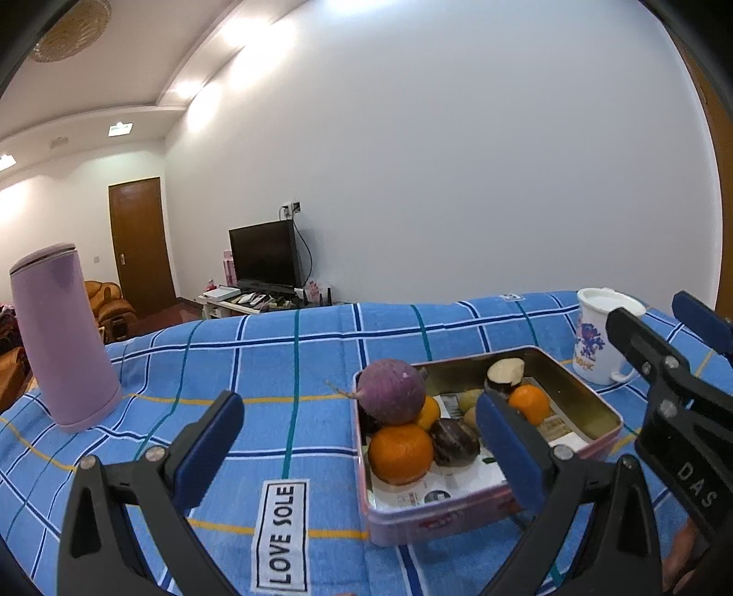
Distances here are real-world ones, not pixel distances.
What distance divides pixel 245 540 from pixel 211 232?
3.021 m

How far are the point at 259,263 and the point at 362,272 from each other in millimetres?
824

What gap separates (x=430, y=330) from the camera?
33.8cm

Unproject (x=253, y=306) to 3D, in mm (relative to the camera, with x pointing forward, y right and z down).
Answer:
(1776, -701, -51)

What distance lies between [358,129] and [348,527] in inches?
64.64

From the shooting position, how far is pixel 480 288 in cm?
121.5

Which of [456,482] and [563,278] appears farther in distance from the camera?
[563,278]

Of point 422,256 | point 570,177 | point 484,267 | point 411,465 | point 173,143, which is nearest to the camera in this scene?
point 411,465

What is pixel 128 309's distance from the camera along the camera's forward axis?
238.2 centimetres

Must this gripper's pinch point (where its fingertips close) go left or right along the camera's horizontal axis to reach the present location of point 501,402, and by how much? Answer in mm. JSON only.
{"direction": "right", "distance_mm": 55}

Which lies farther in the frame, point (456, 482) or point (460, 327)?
point (460, 327)

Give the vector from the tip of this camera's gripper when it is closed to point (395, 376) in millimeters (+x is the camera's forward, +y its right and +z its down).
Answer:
(56, 25, 8)

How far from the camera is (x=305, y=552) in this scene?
124 millimetres

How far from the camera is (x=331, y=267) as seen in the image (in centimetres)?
172.0

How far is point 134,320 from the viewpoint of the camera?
2.430m

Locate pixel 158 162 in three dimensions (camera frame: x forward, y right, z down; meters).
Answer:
(3.076, -3.147, -2.370)

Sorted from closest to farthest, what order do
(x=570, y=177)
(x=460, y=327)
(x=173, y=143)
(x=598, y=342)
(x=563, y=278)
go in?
(x=598, y=342), (x=460, y=327), (x=570, y=177), (x=563, y=278), (x=173, y=143)

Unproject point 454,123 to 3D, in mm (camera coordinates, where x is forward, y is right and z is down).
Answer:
(1013, 439, -873)

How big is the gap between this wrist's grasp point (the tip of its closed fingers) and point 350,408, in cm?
15.4

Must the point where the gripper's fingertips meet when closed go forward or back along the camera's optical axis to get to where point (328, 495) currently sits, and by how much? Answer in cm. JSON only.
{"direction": "forward", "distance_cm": 4.0}

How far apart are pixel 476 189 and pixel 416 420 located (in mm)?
1180

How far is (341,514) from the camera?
155 millimetres

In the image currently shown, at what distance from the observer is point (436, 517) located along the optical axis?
0.119 meters

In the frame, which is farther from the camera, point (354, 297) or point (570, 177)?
point (354, 297)

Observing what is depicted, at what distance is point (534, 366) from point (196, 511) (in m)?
0.350

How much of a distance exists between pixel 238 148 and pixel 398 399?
2544mm

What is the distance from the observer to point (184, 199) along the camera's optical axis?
9.375 feet
